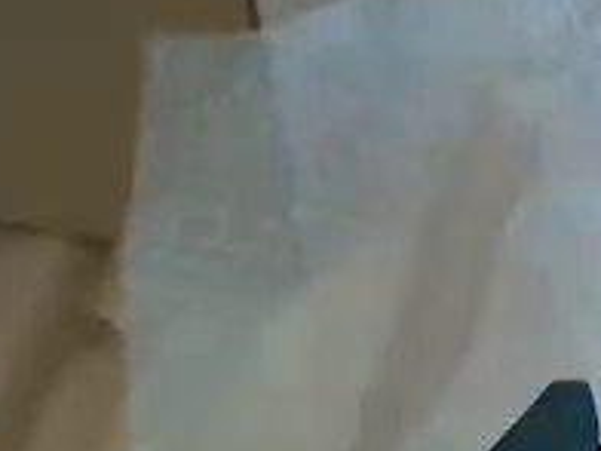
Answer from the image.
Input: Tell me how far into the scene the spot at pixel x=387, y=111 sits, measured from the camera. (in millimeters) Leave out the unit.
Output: 392
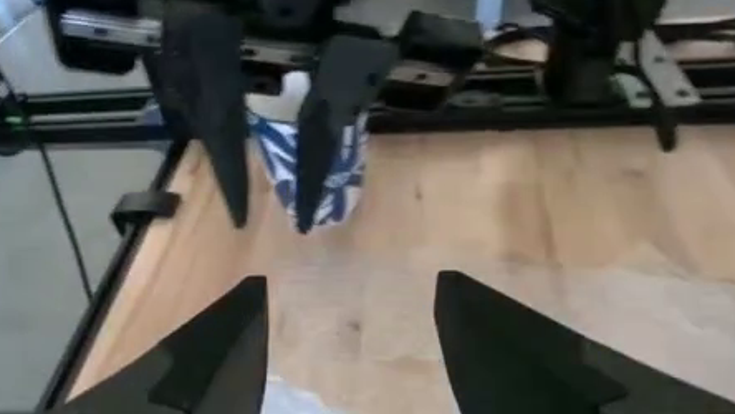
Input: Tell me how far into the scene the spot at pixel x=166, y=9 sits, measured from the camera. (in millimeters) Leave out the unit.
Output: 201
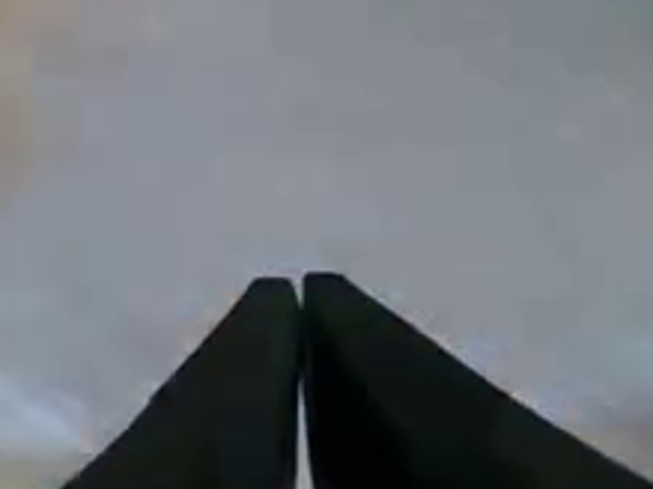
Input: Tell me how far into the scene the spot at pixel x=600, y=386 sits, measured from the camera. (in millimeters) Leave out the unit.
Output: 200
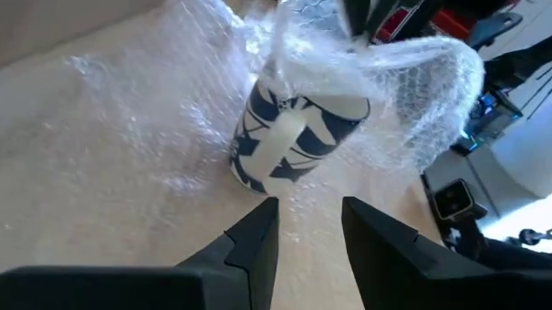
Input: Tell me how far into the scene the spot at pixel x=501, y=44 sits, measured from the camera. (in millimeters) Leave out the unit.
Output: 2276
